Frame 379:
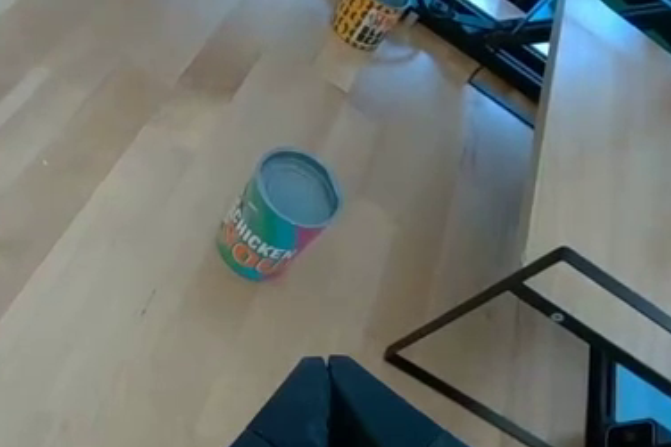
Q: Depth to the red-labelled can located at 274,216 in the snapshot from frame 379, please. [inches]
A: 15.0 inches.
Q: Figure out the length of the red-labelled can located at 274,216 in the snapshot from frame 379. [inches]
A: 4.0 inches.
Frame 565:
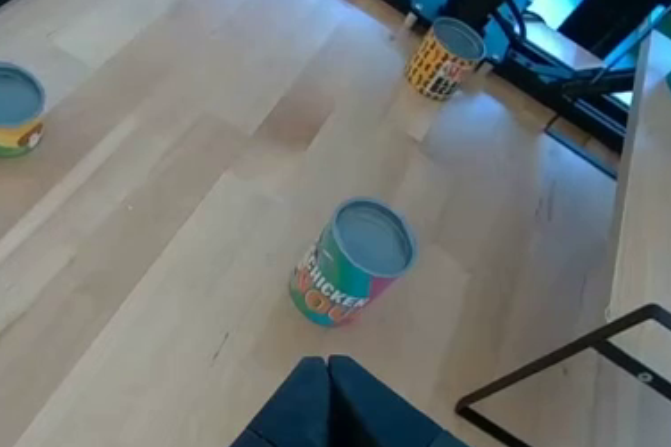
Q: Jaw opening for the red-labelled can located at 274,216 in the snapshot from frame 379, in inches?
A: 2.3 inches.
